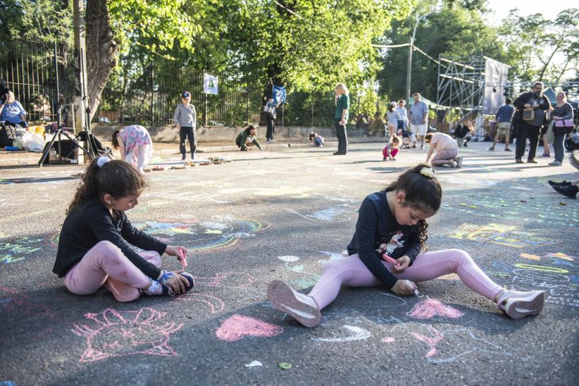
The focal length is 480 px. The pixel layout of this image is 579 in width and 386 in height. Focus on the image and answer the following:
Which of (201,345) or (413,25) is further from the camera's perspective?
(413,25)

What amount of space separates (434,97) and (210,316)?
138ft

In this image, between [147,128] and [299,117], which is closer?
[147,128]

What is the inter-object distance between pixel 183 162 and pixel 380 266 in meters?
8.97

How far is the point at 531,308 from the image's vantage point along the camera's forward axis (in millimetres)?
2746

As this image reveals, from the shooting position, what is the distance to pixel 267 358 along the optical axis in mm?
2195

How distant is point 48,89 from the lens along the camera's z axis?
14.0 meters

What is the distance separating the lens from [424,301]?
2975 millimetres

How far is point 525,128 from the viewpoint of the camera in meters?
12.0

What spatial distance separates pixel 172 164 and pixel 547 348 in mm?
9284

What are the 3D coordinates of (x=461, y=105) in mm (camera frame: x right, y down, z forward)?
(10907, -5577, 30406)

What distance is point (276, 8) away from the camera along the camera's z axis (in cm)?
2134

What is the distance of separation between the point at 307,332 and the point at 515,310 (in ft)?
3.97

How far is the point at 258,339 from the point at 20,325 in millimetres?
1239

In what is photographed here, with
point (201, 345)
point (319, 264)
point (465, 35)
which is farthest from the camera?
point (465, 35)

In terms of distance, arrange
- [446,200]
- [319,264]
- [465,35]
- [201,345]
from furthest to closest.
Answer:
[465,35] > [446,200] > [319,264] > [201,345]

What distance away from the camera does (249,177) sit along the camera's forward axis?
8578 millimetres

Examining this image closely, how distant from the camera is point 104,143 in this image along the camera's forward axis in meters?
15.1

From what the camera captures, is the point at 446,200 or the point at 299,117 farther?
the point at 299,117

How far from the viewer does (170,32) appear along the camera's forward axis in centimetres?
1257

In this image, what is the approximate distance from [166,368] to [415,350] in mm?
1175

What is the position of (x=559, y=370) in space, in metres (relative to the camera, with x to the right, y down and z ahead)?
(1.23, 0.81, 2.18)

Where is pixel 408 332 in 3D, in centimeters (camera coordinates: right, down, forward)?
(63, 74, 252)
